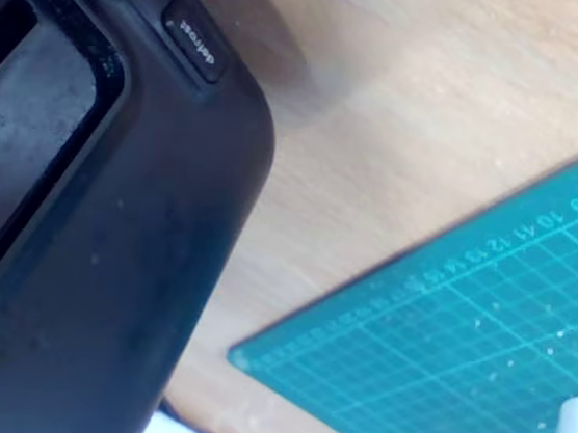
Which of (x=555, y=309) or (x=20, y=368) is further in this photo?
(x=555, y=309)

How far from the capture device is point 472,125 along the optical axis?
0.307 meters

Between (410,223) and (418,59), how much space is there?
0.307ft

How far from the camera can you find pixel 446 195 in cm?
34.1

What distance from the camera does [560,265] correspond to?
34.6 cm

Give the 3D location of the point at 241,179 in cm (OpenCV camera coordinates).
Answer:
(-1.7, -1.3, 27.2)

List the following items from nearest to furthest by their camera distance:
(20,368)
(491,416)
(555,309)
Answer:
(20,368) → (555,309) → (491,416)

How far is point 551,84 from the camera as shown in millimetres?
282

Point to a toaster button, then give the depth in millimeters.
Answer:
(192,39), 249 millimeters

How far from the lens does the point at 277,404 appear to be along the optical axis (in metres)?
0.552

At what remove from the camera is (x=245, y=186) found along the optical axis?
0.906ft

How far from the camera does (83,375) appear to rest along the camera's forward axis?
19.8 centimetres

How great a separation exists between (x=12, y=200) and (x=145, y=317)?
0.052 metres

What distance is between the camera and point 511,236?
1.125 ft

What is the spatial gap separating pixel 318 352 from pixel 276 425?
12.9 cm

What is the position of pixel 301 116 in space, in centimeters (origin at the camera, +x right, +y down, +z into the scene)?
(0.6, -4.3, 33.6)

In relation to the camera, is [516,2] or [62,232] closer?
[62,232]

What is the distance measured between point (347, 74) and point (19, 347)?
17.7 cm
